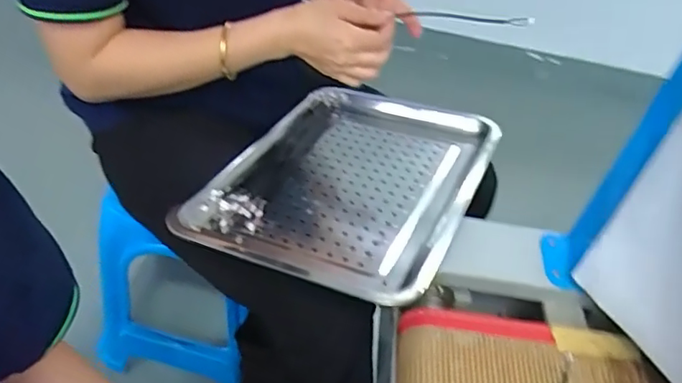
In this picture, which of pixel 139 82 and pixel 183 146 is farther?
pixel 183 146

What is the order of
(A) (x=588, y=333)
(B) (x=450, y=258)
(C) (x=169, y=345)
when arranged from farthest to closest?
(C) (x=169, y=345)
(B) (x=450, y=258)
(A) (x=588, y=333)

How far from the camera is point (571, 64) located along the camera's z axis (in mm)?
2008

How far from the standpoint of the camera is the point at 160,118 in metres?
0.751

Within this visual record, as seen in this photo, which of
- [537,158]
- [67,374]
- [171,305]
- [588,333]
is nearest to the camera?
[67,374]

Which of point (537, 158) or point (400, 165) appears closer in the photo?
point (400, 165)

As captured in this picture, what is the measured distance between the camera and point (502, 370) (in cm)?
53.7

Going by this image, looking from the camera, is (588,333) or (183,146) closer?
(588,333)

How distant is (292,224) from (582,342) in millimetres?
331

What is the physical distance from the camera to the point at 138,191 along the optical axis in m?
0.813

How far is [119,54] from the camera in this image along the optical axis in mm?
616

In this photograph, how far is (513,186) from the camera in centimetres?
237.7

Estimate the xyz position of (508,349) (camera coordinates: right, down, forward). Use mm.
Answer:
(163, 154, 553)

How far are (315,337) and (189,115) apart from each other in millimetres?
341

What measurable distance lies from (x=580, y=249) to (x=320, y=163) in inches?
13.16

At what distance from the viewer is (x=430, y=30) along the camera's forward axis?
6.643ft

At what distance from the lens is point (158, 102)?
0.762m

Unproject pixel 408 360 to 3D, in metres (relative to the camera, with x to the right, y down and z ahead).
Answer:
(0.066, 0.164, 0.549)

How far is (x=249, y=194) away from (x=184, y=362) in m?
0.499

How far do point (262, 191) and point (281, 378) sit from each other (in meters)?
0.231

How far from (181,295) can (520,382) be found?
3.065ft

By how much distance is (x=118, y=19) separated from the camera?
2.125 feet

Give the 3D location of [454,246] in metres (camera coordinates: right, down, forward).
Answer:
(0.141, 0.068, 0.705)
